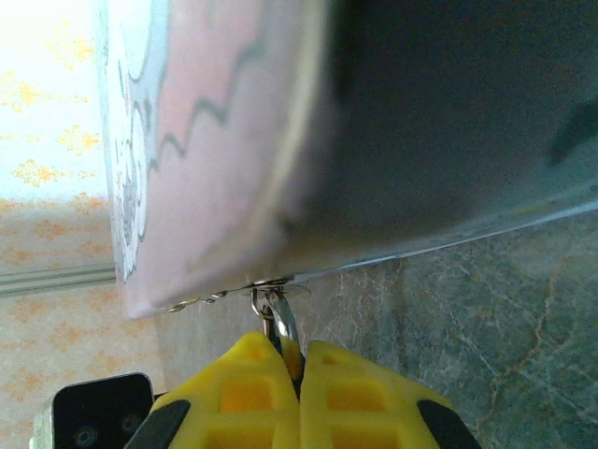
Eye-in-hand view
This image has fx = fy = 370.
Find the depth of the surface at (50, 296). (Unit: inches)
The surface at (50, 296) is at a depth of 28.8 inches.
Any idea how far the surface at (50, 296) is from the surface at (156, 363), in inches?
Straight-line distance, the surface at (50, 296) to the surface at (156, 363): 10.0 inches.
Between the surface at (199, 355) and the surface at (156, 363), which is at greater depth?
Of the two, the surface at (199, 355) and the surface at (156, 363), the farther is the surface at (156, 363).
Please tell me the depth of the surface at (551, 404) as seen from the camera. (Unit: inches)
The range from the camera to the surface at (551, 404) is 3.0 inches.
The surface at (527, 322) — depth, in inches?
Relative to the camera, the surface at (527, 322) sits at a depth of 3.1 inches.
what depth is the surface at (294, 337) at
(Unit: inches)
The camera is separated from the surface at (294, 337) by 3.4 inches.
